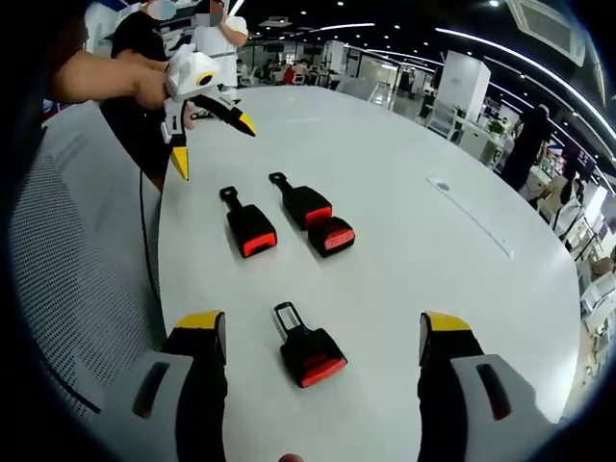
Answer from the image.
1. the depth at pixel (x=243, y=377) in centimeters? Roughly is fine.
Somewhere near 15cm.
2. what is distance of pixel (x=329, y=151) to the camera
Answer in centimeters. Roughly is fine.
51cm or so.
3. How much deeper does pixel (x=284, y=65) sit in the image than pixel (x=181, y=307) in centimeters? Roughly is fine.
374cm.
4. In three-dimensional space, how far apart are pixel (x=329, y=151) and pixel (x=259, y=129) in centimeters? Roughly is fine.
Straight line: 25cm.
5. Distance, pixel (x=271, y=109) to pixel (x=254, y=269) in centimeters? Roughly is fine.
Close to 80cm.
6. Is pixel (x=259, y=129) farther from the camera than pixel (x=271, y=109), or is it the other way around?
Farther: pixel (x=271, y=109)
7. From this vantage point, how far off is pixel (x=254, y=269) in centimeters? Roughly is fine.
The camera is 25cm from pixel (x=254, y=269).
